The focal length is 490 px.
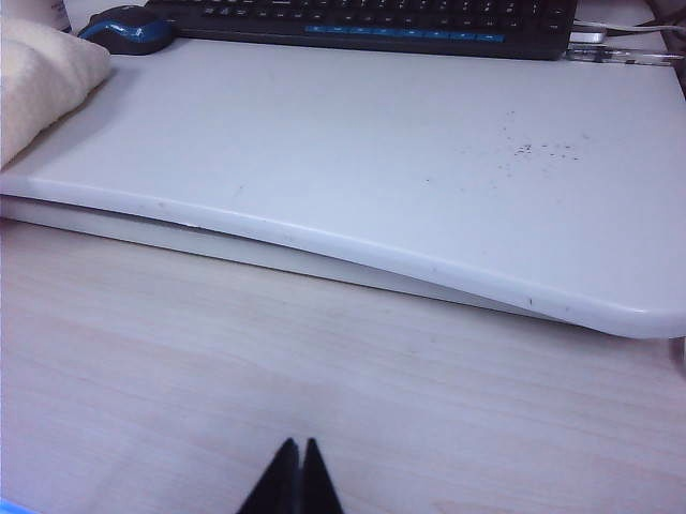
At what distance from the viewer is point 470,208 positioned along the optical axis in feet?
0.865

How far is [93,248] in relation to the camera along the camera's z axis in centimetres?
34.8

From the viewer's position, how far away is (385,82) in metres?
0.389

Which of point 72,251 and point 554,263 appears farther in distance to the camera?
point 72,251

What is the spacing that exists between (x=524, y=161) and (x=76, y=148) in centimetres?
30.0

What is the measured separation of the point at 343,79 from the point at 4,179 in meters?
0.255

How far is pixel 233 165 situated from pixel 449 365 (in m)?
0.181

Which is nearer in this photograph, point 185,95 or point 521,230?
point 521,230

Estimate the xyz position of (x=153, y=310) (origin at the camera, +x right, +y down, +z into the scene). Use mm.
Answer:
(-120, 34, 300)

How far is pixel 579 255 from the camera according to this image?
0.759 ft

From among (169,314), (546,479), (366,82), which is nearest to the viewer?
(546,479)

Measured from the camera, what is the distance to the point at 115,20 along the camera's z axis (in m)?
0.465

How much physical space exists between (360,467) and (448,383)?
60 millimetres

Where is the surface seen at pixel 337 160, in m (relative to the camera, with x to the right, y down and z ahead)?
(-0.008, -0.061, 0.310)

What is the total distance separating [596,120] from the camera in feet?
1.059

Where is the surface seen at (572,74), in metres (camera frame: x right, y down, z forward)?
(0.172, -0.139, 0.377)

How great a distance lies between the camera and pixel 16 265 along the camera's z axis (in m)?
0.340

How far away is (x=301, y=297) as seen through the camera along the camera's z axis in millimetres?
299

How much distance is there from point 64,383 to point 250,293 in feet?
0.360

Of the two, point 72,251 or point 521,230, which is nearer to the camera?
point 521,230

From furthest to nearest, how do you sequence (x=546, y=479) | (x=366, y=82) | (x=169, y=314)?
1. (x=366, y=82)
2. (x=169, y=314)
3. (x=546, y=479)

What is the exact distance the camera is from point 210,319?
291 mm

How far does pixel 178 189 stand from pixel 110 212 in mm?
60
